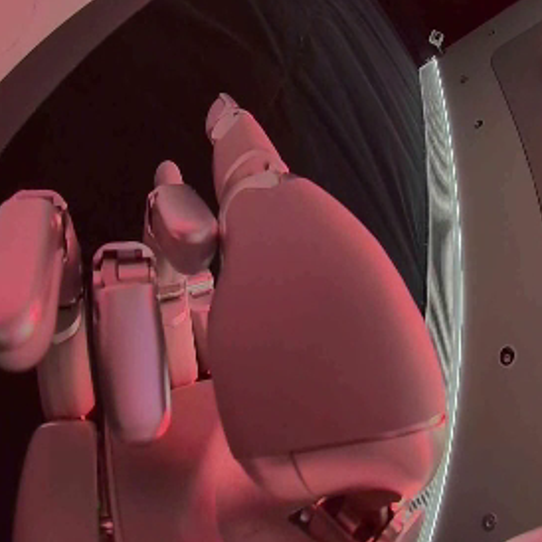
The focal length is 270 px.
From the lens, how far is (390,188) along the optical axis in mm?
1212

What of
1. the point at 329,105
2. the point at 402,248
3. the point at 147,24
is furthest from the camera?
the point at 402,248

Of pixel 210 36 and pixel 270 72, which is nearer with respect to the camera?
pixel 210 36

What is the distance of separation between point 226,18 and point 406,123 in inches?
57.44

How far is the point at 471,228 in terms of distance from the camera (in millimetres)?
1446

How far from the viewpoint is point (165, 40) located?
507 mm

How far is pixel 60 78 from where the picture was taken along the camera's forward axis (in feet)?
0.683

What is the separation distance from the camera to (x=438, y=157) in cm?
176.5

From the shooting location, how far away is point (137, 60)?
457mm

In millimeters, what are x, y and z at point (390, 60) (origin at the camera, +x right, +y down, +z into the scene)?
(1010, -1310, 1760)

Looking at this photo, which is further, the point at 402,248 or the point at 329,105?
the point at 402,248

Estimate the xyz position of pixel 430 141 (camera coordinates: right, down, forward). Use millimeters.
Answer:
(1316, -787, 1855)

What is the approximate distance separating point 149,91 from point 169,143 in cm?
10.6

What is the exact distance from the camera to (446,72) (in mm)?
2182

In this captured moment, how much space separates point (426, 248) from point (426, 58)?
233.5cm

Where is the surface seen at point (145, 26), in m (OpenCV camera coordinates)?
(-0.293, -0.461, 0.472)

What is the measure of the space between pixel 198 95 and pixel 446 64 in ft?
10.011

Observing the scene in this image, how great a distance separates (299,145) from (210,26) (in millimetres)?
396

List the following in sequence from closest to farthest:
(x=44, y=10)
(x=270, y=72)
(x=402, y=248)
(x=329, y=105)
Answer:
(x=44, y=10) < (x=270, y=72) < (x=329, y=105) < (x=402, y=248)

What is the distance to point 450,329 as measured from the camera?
1.296m

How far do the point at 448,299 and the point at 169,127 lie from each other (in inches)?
60.85

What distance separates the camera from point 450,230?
1514mm

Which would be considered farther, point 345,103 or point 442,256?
point 442,256
